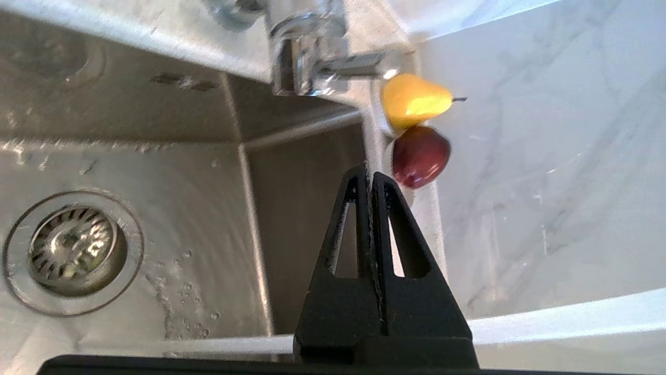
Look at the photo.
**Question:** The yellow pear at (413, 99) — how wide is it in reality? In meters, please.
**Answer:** About 0.087 meters

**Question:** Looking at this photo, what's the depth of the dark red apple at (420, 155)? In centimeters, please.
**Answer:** About 47.2 centimeters

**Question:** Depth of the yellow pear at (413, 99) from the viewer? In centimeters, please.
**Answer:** About 48.0 centimeters

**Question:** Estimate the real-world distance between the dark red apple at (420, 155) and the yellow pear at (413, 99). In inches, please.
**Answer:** About 3.2 inches

